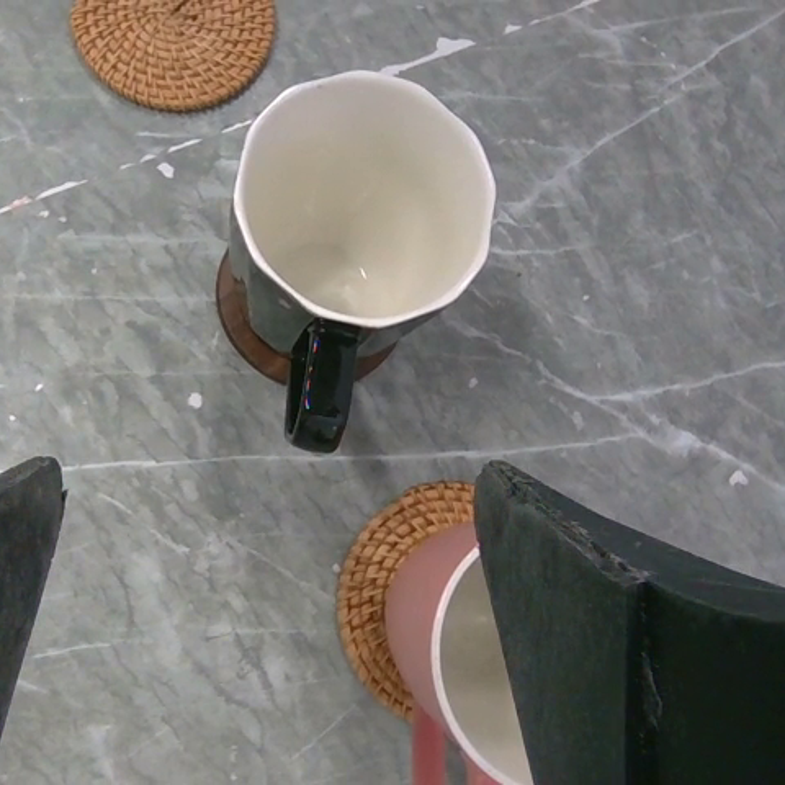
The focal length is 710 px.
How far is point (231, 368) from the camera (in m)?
0.326
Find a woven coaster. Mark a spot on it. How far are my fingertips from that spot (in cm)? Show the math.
Where the fingertips would meet: pixel (266, 478), depth: about 14.9 cm
Woven coaster: pixel (177, 53), depth: about 34.5 cm
Ahead = object depth - fingertip depth = 34.5 - 14.9 = 19.6 cm
Right of the fingertips: about -5.1 cm
Down from the fingertips: about -18.3 cm
Distance = sqrt(ahead^2 + right^2 + down^2) = sqrt(19.6^2 + (-5.1)^2 + (-18.3)^2) = 27.3 cm
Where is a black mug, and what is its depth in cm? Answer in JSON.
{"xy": [360, 219], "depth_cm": 29.7}
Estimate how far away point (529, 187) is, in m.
0.360
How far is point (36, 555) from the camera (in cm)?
13.6
